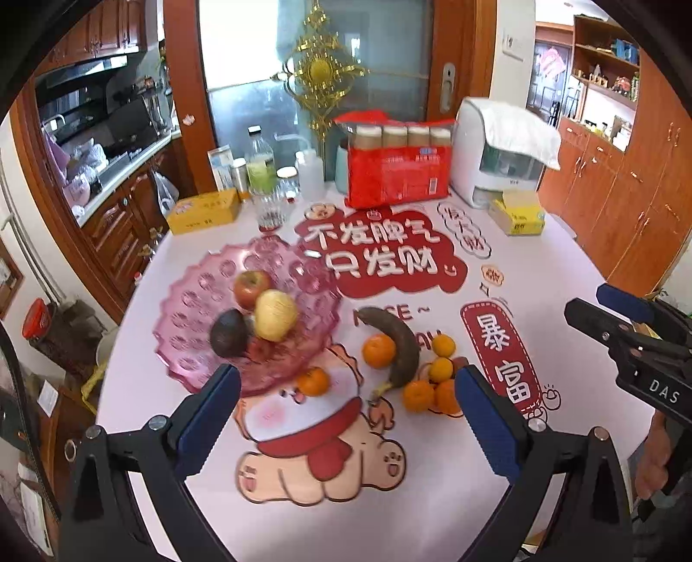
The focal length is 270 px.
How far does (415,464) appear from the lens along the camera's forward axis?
264 mm

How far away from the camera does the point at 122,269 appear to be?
1.083 metres

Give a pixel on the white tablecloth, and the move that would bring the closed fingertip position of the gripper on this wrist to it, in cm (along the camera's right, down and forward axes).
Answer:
[563,267], offset (54.0, -9.9, 35.9)

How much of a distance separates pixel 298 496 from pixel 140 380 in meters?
0.305

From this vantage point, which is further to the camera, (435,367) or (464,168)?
(464,168)

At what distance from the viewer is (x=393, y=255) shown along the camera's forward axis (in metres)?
0.503

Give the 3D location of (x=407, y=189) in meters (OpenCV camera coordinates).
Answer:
(0.153, -0.250, 0.597)

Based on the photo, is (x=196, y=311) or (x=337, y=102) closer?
(x=196, y=311)

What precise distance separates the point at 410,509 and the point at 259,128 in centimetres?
76.2

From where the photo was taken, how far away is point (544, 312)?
0.406 metres

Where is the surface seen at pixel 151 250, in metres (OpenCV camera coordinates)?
(-1.144, -0.252, 1.261)

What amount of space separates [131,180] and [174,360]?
1.559 meters

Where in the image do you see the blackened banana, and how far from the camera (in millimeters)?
[400, 346], 344 millimeters

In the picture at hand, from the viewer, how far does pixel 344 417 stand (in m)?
0.308

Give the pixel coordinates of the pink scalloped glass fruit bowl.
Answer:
[191,346]

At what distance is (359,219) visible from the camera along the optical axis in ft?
1.928

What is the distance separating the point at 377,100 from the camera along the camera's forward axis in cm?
57.5

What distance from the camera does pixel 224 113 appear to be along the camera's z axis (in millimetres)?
545

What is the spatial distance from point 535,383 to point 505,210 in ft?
1.391
